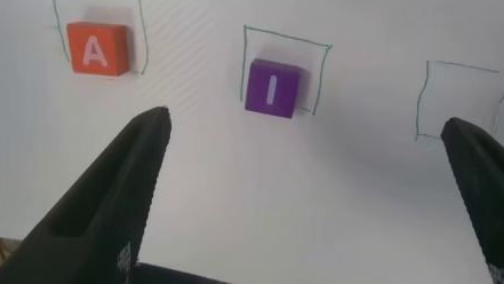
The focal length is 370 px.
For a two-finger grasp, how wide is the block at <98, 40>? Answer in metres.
0.033m.

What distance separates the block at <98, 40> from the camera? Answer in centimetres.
22.1cm.

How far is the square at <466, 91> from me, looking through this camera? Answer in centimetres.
22.3cm.

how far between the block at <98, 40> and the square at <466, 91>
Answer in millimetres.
224mm.

